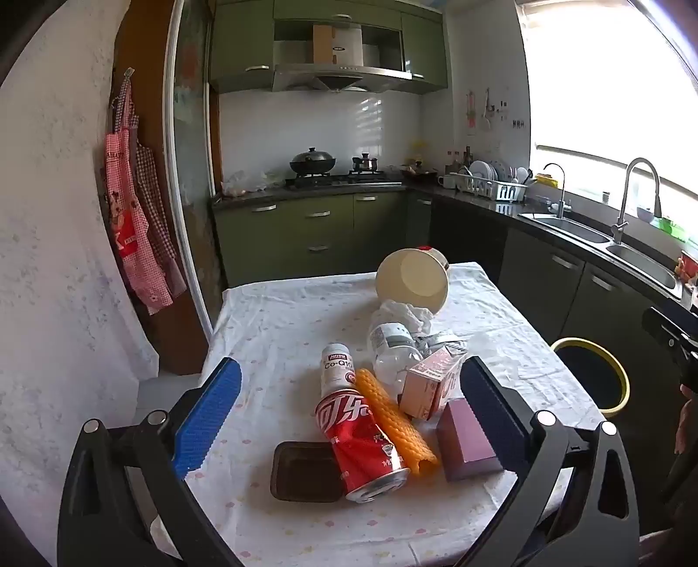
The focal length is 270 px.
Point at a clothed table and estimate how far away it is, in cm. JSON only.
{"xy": [271, 332], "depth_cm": 45.5}
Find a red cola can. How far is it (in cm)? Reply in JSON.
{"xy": [362, 441], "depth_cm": 20.7}
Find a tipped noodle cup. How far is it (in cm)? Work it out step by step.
Pixel: (412, 277)
Opposite edges: (377, 268), (448, 284)
Apparent span = √((448 - 377)² + (284 - 268)²) = 73 px
Actual span ≈ 12.8 cm
Depth = focal length × actual span / apparent span = 270 × 12.8 / 73 = 47.3 cm
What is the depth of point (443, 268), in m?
0.418
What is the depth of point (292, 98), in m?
1.640
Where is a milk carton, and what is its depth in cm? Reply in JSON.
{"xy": [430, 386], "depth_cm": 24.6}
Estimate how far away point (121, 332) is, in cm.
77.7
